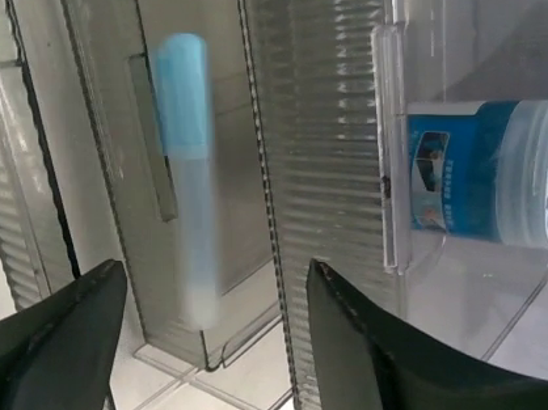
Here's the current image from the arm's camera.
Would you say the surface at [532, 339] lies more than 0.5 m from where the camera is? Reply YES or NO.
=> NO.
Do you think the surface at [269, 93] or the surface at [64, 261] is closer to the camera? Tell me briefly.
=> The surface at [64, 261], I think.
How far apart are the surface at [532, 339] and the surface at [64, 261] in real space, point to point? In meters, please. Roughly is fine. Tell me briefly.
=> About 0.32 m, straight-line.
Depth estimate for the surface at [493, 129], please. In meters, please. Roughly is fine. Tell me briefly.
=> 0.22 m.
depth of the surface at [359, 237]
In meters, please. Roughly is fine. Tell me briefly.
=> Looks like 0.16 m.
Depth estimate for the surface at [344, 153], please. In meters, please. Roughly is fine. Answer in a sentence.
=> It's 0.16 m away.
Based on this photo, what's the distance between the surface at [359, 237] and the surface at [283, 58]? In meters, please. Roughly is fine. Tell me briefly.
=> Around 0.06 m, point to point.
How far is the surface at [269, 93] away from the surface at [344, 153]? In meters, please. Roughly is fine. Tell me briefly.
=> Straight line: 0.03 m.
